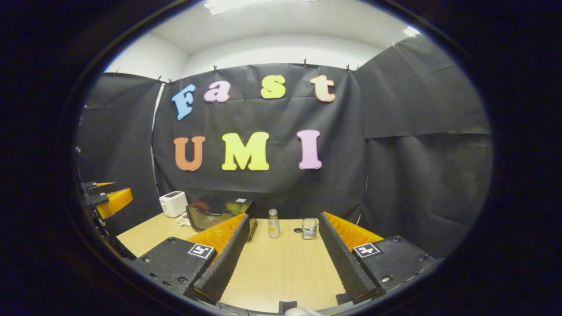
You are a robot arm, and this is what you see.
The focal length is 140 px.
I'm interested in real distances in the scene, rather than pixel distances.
the point at x=193, y=175–the point at x=230, y=80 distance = 98.4cm.
estimated 3D distance, the point at x=279, y=94 to the point at x=285, y=137 = 40.8cm.
viewer distance to the point at x=349, y=93 = 92.4cm.
viewer distance to the point at x=238, y=208 = 62.0cm.
the point at x=230, y=80 depth (from camera) = 98.1cm.
camera range to the point at x=290, y=213 = 96.2cm.
